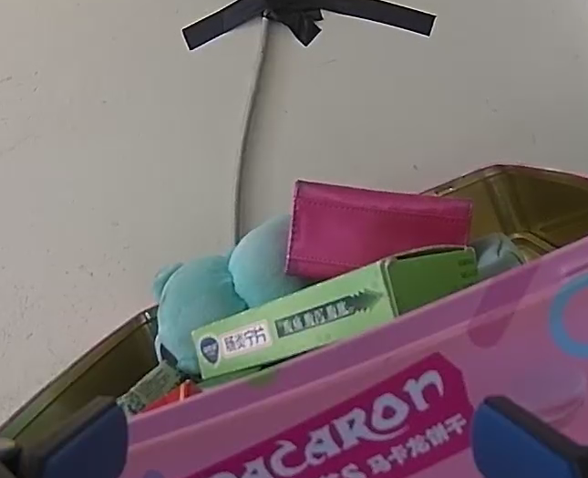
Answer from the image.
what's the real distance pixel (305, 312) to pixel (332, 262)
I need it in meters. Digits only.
0.078
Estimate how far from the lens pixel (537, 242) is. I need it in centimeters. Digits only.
45.3
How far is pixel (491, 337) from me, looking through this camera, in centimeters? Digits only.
20.5
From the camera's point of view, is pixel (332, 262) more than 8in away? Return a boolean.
true
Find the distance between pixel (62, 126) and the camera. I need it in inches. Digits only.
20.1
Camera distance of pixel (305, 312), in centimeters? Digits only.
28.6
